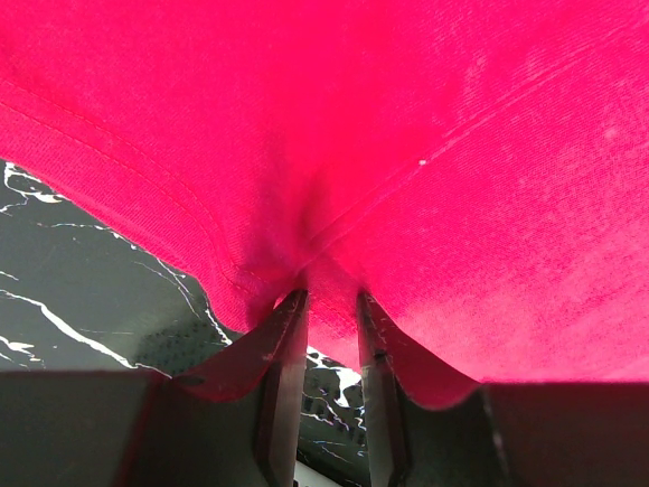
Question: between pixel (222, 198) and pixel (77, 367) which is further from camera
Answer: pixel (77, 367)

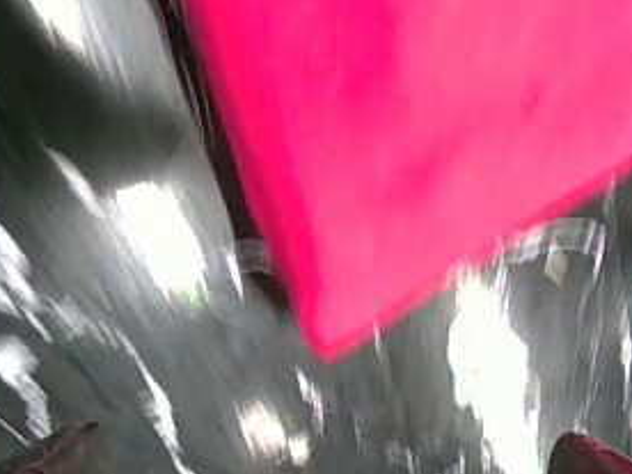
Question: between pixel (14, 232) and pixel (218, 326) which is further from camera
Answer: pixel (218, 326)

